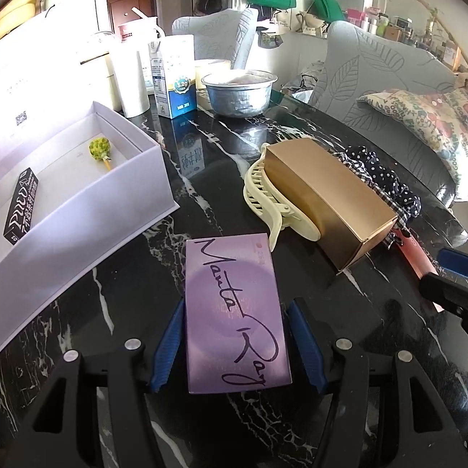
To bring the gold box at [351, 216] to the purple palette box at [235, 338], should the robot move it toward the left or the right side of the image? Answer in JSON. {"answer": "left"}
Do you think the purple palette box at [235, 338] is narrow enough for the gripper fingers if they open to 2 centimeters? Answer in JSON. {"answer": false}
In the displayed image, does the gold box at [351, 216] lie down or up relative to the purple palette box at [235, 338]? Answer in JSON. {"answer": "up"}
